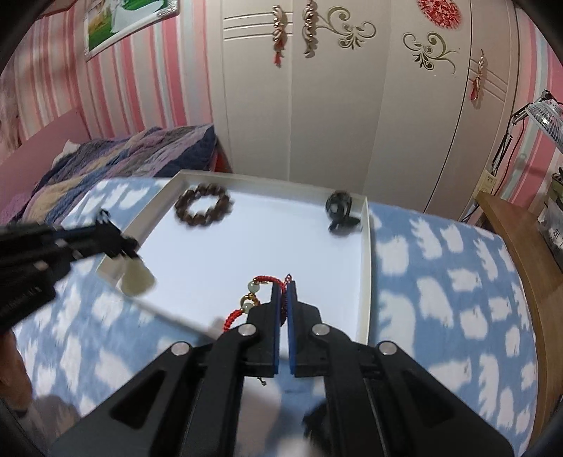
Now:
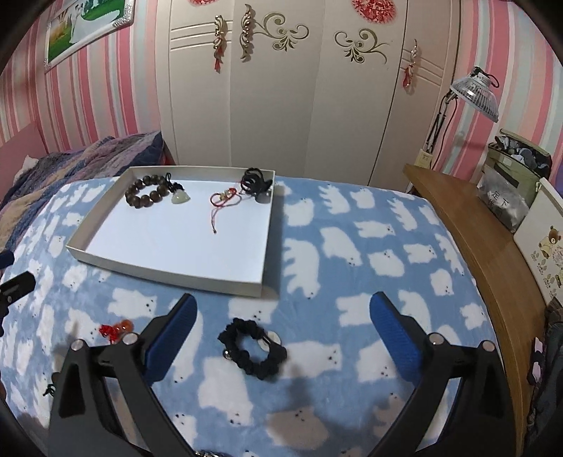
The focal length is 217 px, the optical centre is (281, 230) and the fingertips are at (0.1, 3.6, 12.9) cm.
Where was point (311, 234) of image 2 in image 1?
[408, 286]
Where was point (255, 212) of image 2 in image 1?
[339, 250]
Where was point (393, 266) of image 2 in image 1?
[479, 326]
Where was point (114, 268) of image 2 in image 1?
[159, 313]
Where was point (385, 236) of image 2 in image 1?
[474, 289]
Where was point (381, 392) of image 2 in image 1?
out of view
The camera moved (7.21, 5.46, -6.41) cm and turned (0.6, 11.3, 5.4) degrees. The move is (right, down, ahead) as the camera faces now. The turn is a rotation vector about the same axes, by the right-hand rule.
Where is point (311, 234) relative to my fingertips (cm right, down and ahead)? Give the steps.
Match in image 1: (408, 286)
Lens distortion: too large to triangulate
Depth by eye ≈ 32.5 cm
Right of the camera = (x − centre x) × depth ÷ focal length = (311 − 281) × 32.5 ÷ 217 = 4.5 cm
Down from the camera = (y − centre y) × depth ÷ focal length = (234 − 230) × 32.5 ÷ 217 = 0.6 cm
From the fingertips = (right, down, depth) − fingertips = (4.5, 0.6, 32.5) − (0.1, 3.6, 12.9) = (4.4, -3.0, 19.6) cm
Between the fingers? no
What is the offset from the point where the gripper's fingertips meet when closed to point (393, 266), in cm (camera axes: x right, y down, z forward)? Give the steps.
Match in image 1: (479, 326)
Lens distortion: too large to triangulate
Depth by eye ≈ 29.1 cm
Right of the camera ≈ 16.8 cm
Down from the camera ≈ 5.4 cm
From the fingertips = (right, down, depth) − fingertips = (16.8, 5.4, 29.1) − (0.1, 3.6, 12.9) = (16.7, 1.8, 16.2) cm
Between the fingers? no
